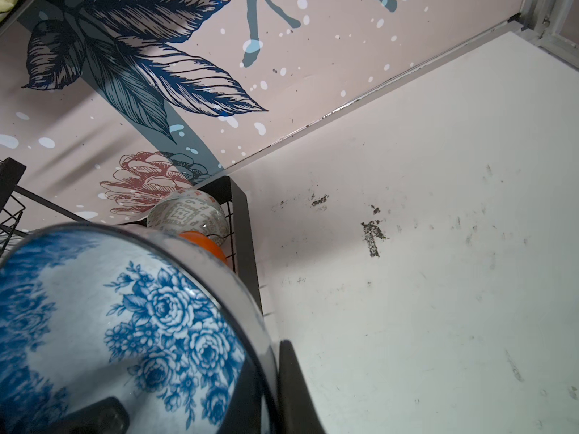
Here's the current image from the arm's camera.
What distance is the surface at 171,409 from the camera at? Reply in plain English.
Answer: Along the camera's viewing axis, the surface at 171,409 is 12 cm out.
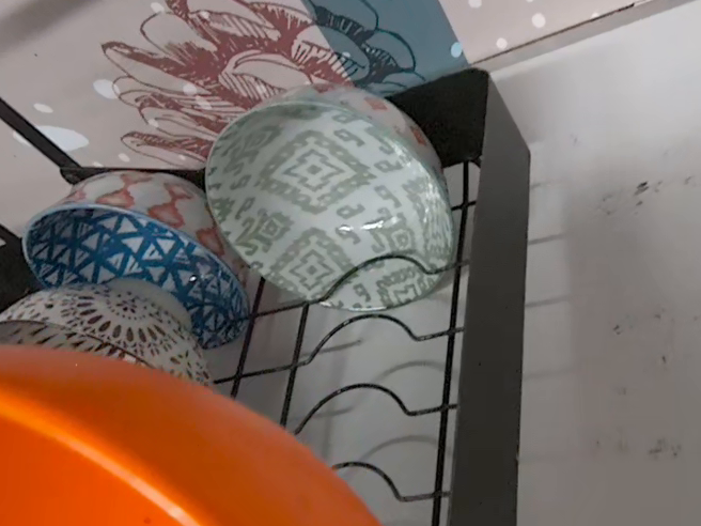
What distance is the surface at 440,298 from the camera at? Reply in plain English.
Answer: Along the camera's viewing axis, the surface at 440,298 is 34 cm out.
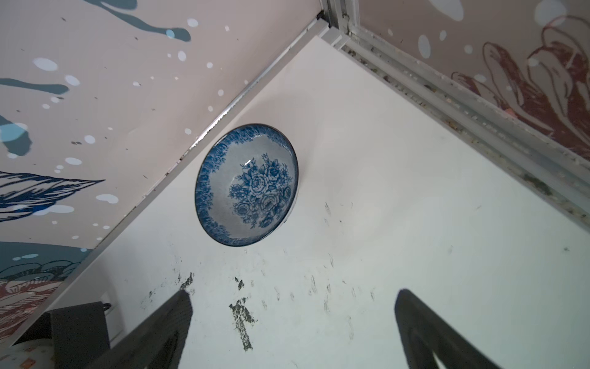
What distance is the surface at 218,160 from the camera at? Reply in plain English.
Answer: Along the camera's viewing axis, the surface at 218,160 is 24 cm out.
